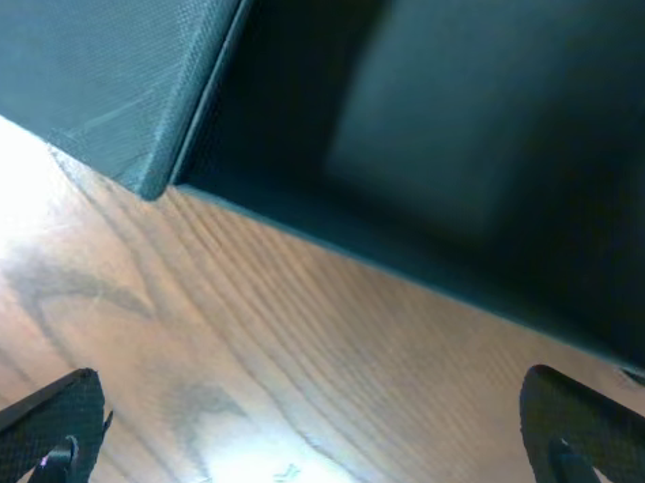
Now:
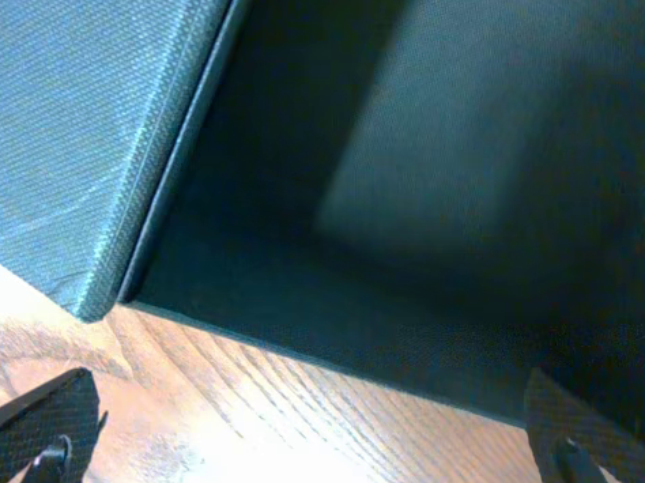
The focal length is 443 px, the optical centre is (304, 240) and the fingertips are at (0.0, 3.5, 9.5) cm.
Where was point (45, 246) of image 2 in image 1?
[113, 136]
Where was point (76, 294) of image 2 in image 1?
[138, 173]
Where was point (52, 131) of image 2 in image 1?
[123, 38]
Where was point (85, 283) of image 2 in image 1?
[146, 163]
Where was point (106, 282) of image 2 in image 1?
[162, 163]
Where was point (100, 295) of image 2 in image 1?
[156, 175]
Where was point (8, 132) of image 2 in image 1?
[86, 42]
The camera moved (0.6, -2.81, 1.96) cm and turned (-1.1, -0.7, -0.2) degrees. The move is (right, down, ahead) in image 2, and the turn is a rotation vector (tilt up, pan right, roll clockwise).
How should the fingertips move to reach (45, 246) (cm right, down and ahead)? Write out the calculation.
Match in image 1: (113, 136)
Lens distortion: small
Without the rotation = (113, 136) rotated by (1.1, 0.7, 0.2) degrees = (119, 127)
Parallax in y = 127 − 246 = -119 px
Pixels from centre = 127 − 240 = -113 px
Depth = (focal length × move down − pixels from centre × move ahead) ÷ parallax = (443 × (-2.81) − (-113) × 1.96) ÷ (-119) = (-1244.83 − (-221.48)) ÷ (-119) = -1023.35 ÷ (-119) = 8.6 cm
Right of the camera = (x − centre x) × depth ÷ focal length = (45 − 304) × 8.6 ÷ 443 = -5.0 cm
Down from the camera = (y − centre y) × depth ÷ focal length = (246 − 240) × 8.6 ÷ 443 = 0.1 cm
From the fingertips = (right, down, depth) − fingertips = (-5.0, 0.1, 8.6) − (0.0, 3.5, 9.5) = (-5.0, -3.4, -0.9) cm
Would closing now pinch that exact spot? no
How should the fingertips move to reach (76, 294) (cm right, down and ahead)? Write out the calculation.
Match in image 1: (138, 173)
Lens distortion: small
Without the rotation = (138, 173) rotated by (1.1, 0.7, 0.2) degrees = (144, 164)
Parallax in y = 164 − 294 = -130 px
Pixels from centre = 164 − 240 = -76 px
Depth = (focal length × move down − pixels from centre × move ahead) ÷ parallax = (443 × (-2.81) − (-76) × 1.96) ÷ (-130) = (-1244.83 − (-148.96)) ÷ (-130) = -1095.87 ÷ (-130) = 8.4 cm
Right of the camera = (x − centre x) × depth ÷ focal length = (76 − 304) × 8.4 ÷ 443 = -4.3 cm
Down from the camera = (y − centre y) × depth ÷ focal length = (294 − 240) × 8.4 ÷ 443 = 1.0 cm
From the fingertips = (right, down, depth) − fingertips = (-4.3, 1.0, 8.4) − (0.0, 3.5, 9.5) = (-4.3, -2.5, -1.1) cm
Would closing now pinch that exact spot? no
